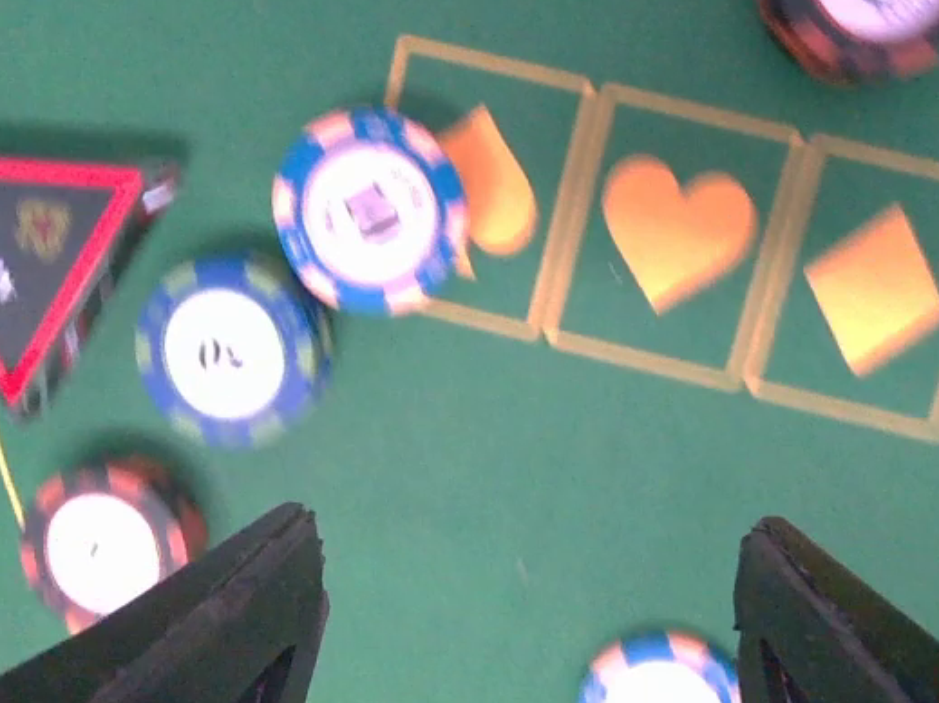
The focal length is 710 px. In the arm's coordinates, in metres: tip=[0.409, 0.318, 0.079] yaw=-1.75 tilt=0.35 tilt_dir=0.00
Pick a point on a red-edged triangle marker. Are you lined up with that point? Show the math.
Red-edged triangle marker: pixel (31, 255)
Spot straight below the gripper: (558, 420)
Error right in the image ≈ -0.112 m
Error up in the image ≈ 0.037 m
Image right, in the arm's axes = (cos(yaw), sin(yaw)) = (cos(-1.75), sin(-1.75)) = (-0.178, -0.984)
Image up, in the arm's axes = (-sin(yaw), cos(yaw)) = (0.984, -0.178)
Move = error right × image right + error up × image up = -0.112 × (-0.178, -0.984) + 0.037 × (0.984, -0.178) = (0.056, 0.104) m
New position = tip + move = (0.409, 0.318) + (0.056, 0.104) = (0.465, 0.422) m
Distance to move = √(0.056² + 0.104²) = 0.118 m
Lined up (within 0.02 m)? 0.118 ≥ 0.02, so no
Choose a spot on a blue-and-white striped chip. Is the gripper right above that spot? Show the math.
Blue-and-white striped chip: pixel (369, 210)
Spot straight below the gripper: (558, 420)
Error right in the image ≈ -0.038 m
Error up in the image ≈ 0.046 m
Image right, in the arm's axes = (cos(yaw), sin(yaw)) = (cos(-1.75), sin(-1.75)) = (-0.178, -0.984)
Image up, in the arm's axes = (-sin(yaw), cos(yaw)) = (0.984, -0.178)
Move = error right × image right + error up × image up = -0.038 × (-0.178, -0.984) + 0.046 × (0.984, -0.178) = (0.052, 0.029) m
New position = tip + move = (0.409, 0.318) + (0.052, 0.029) = (0.461, 0.347) m
Distance to move = √(0.052² + 0.029²) = 0.060 m
Lined up (within 0.02 m)? 0.060 ≥ 0.02, so no
